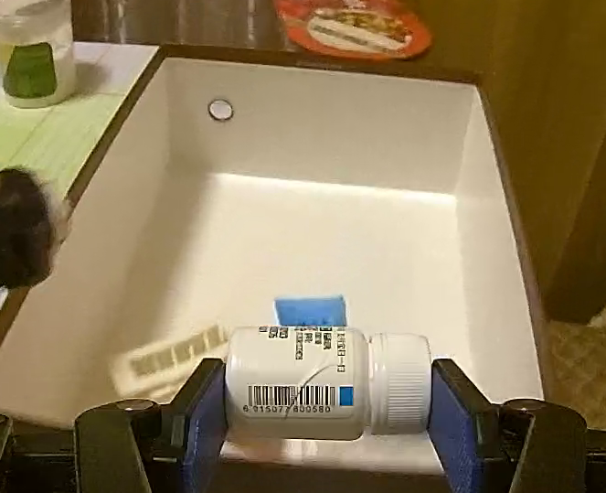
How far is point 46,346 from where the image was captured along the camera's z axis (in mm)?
329

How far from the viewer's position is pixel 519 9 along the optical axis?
0.72 metres

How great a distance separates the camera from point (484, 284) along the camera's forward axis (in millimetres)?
421

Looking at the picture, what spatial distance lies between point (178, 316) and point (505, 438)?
14.48 inches

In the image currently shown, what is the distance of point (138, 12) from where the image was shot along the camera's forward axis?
163.4cm

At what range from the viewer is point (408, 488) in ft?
0.80

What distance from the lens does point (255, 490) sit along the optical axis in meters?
0.25

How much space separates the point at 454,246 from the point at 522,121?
37.6 cm

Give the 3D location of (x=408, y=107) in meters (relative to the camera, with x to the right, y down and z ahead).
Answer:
(0.080, -0.106, 0.511)

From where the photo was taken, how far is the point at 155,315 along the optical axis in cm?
44.7

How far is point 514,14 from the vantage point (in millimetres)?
727

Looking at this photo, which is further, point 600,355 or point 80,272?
point 600,355

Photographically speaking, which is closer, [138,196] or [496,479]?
[496,479]

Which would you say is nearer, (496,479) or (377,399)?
(496,479)

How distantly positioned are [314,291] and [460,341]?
0.10m

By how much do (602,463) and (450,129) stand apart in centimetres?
45.7

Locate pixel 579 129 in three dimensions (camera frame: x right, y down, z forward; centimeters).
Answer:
(35.5, -14.8, 81.9)
